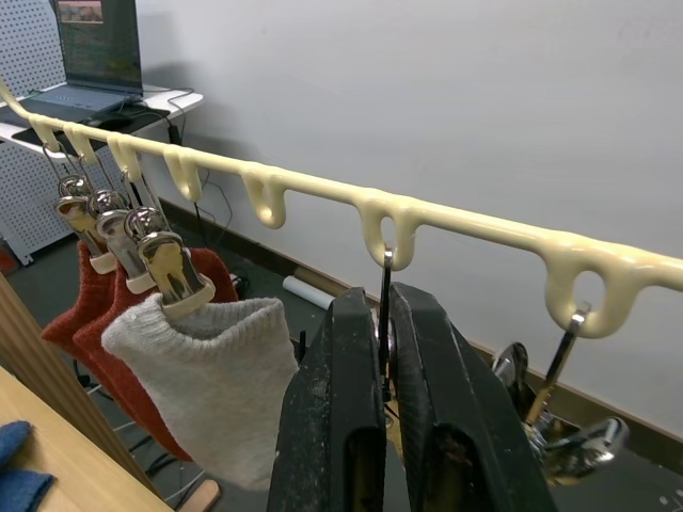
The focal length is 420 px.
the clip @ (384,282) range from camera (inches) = 4
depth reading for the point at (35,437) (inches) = 13
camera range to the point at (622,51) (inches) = 23
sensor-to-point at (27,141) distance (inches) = 35
